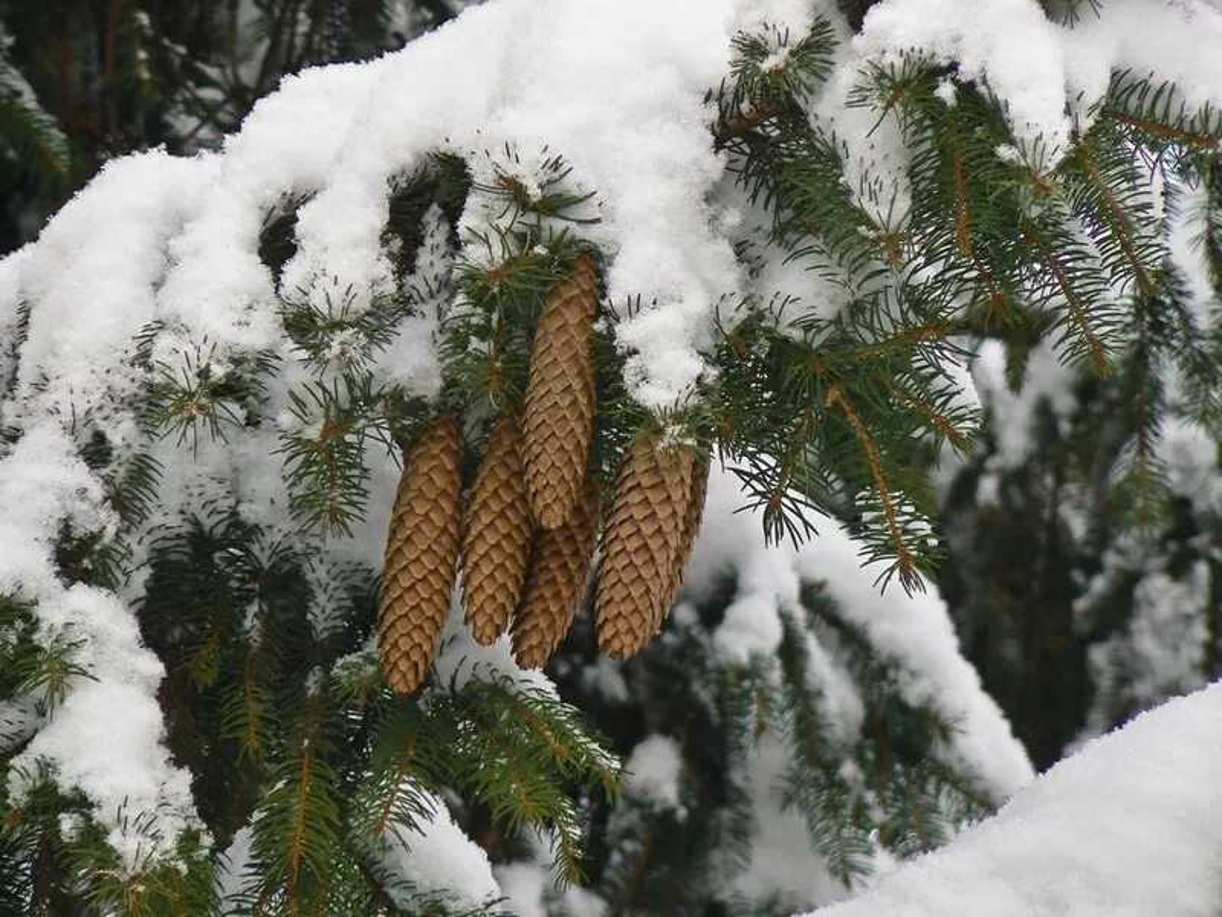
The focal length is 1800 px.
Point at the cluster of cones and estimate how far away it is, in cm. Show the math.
Location: (536, 518)
Edge pixels: (408, 690), (594, 271)
Apparent span = sqrt((594 - 408)**2 + (690 - 271)**2) = 458 px
Actual span ~ 21.2 cm
Depth = focal length * actual span / apparent span = 1800 * 21.2 / 458 = 83.3 cm
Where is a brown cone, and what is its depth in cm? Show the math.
Location: (420, 555)
Edge pixels: (399, 690), (445, 414)
Apparent span = sqrt((445 - 399)**2 + (690 - 414)**2) = 280 px
Actual span ~ 13.1 cm
Depth = focal length * actual span / apparent span = 1800 * 13.1 / 280 = 84.2 cm
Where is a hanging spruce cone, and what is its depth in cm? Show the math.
Location: (559, 398)
Edge pixels: (547, 526), (581, 257)
Apparent span = sqrt((581 - 547)**2 + (526 - 257)**2) = 271 px
Actual span ~ 12.1 cm
Depth = focal length * actual span / apparent span = 1800 * 12.1 / 271 = 80.4 cm
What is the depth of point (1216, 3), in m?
0.887
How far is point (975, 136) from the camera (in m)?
0.809
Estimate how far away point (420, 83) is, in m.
0.919
